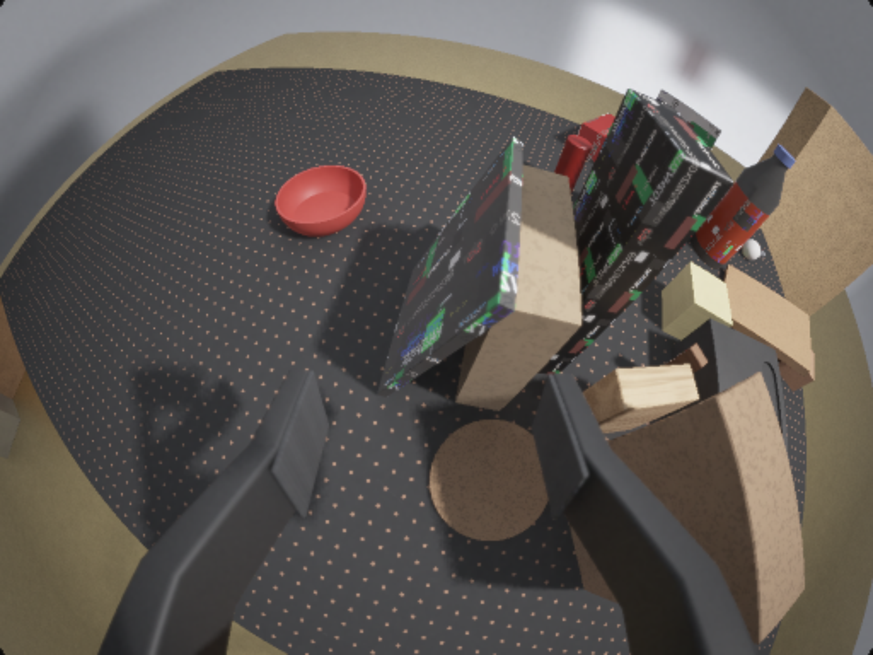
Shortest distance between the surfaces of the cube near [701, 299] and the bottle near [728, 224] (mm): 105
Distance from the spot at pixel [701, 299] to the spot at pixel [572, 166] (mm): 206
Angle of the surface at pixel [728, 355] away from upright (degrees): 90
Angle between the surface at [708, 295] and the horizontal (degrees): 0
